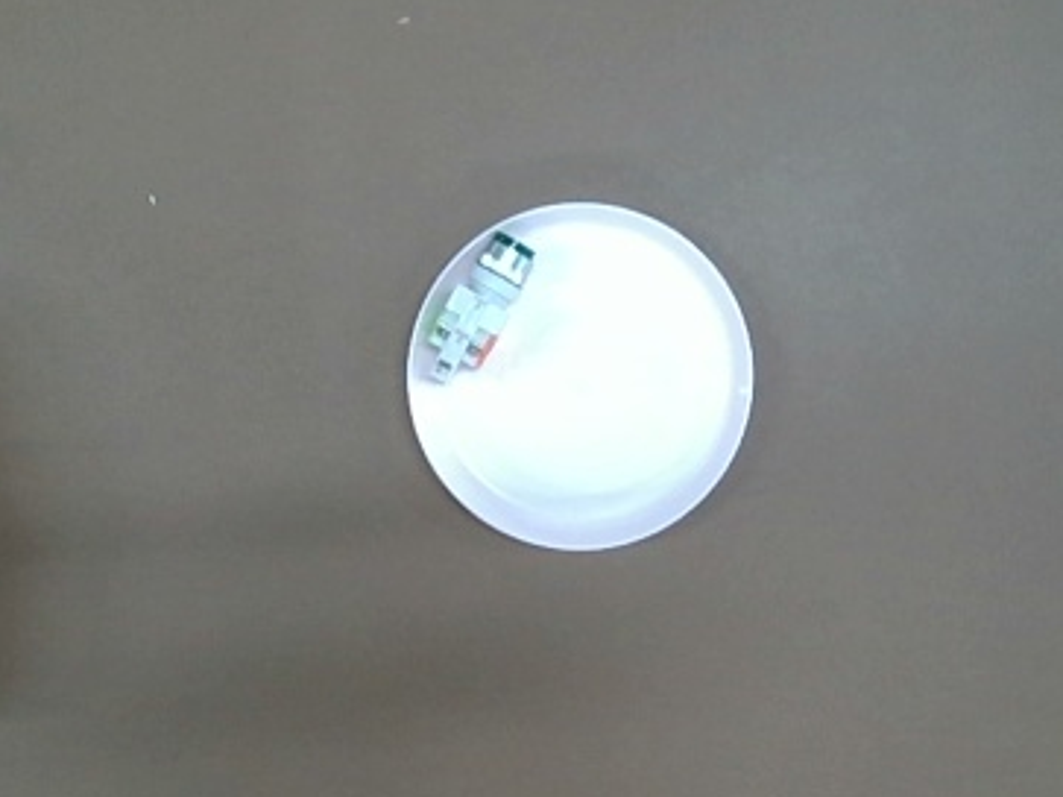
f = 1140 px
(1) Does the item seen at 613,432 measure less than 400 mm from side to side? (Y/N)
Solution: Y.
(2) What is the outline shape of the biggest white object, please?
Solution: Round, like a circle.
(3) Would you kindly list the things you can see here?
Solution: I can see a white dish with a small multicoloured plastic item in it, and a couple of tiny pale specks, all on a grey-brown surface.
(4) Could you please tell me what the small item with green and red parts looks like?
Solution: It looks like a small assembly of pale plastic pieces, with some green and red parts.
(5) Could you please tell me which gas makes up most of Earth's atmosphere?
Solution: Nitrogen.
